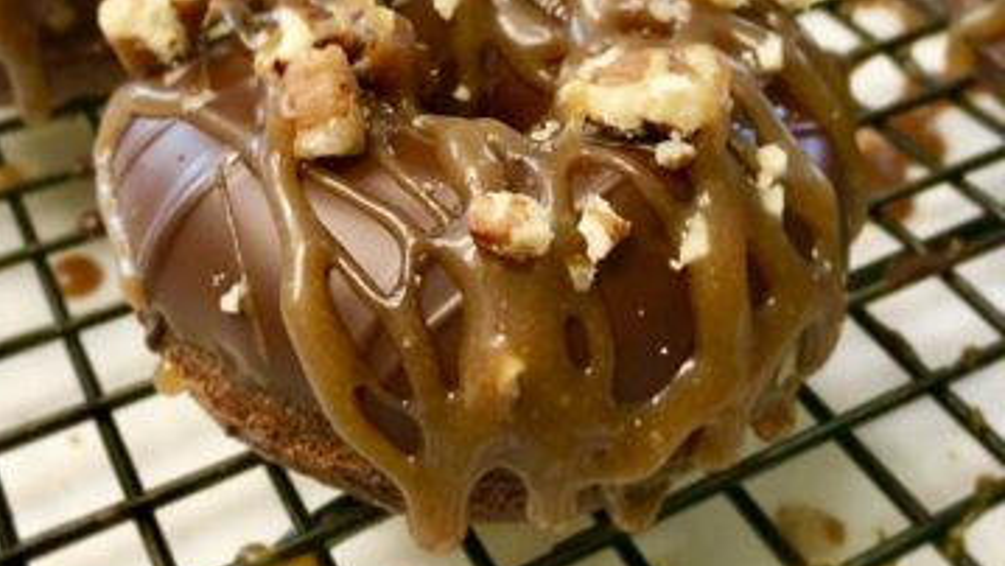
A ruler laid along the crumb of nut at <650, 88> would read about 17mm.
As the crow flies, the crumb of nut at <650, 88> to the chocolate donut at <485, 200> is 22mm.
